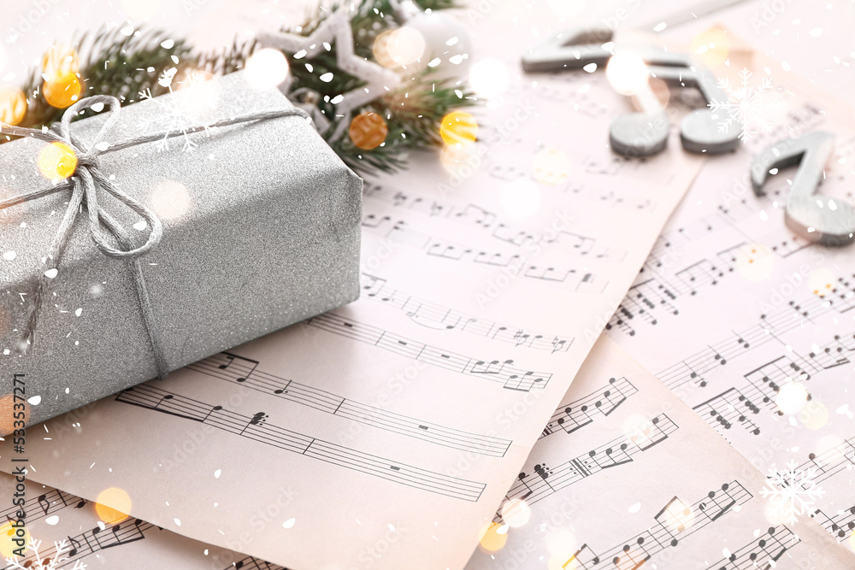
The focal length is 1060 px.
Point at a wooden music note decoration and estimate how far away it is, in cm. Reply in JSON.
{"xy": [651, 113], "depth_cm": 47.4}
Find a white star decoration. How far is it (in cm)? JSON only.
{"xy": [342, 58], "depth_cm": 43.1}
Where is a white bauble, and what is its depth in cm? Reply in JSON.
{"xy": [443, 44], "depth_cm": 45.8}
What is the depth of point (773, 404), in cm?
38.1
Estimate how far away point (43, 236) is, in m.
0.341
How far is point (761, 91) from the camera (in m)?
0.488
